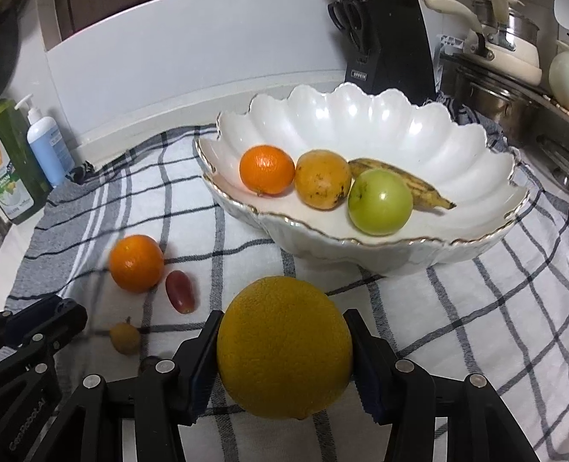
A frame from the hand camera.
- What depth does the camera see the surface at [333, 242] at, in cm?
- 12.3 cm
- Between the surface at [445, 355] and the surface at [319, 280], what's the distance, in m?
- 0.103 m
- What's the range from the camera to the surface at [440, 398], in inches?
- 2.3 in
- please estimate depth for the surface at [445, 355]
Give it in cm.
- 13.1 cm
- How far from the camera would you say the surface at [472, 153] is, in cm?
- 22.0 cm
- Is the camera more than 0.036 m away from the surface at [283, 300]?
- yes
